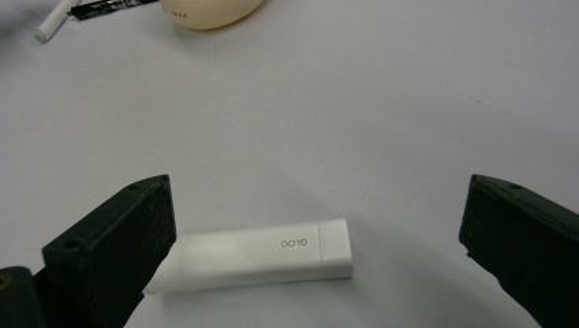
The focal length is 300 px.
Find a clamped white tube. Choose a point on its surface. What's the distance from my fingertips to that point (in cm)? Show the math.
Where the fingertips would meet: at (312, 181), depth ≈ 11.2 cm
Clamped white tube: at (297, 252), depth ≈ 12.1 cm
Forward = object depth − fingertip depth = 12.1 − 11.2 = 0.9 cm
Right of the fingertips ≈ -0.6 cm
Down from the fingertips ≈ 2.9 cm
Distance = √(forward² + right² + down²) = √(0.9² + (-0.6)² + 2.9²) = 3.1 cm
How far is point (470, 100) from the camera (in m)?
0.159
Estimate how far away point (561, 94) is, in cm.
14.8
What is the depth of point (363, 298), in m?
0.116
